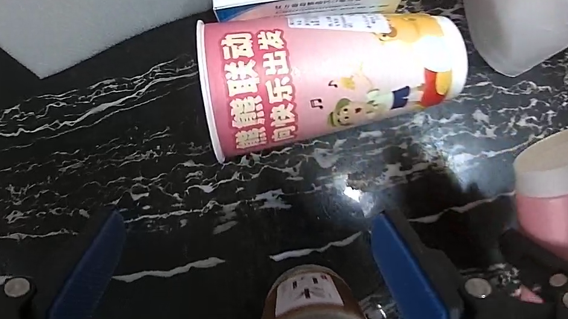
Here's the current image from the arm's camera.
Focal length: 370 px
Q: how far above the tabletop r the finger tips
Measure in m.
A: 0.139
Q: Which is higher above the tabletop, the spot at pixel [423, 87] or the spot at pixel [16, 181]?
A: spot at pixel [423, 87]
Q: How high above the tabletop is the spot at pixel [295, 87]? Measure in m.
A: 0.078
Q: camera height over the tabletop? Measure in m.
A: 0.273
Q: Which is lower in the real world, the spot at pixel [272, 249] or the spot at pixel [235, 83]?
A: spot at pixel [272, 249]
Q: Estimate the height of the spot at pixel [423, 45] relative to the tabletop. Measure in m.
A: 0.068
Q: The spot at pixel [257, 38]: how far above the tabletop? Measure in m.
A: 0.081
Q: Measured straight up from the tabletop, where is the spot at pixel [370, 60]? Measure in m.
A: 0.073
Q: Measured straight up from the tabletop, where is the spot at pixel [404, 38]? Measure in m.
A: 0.070
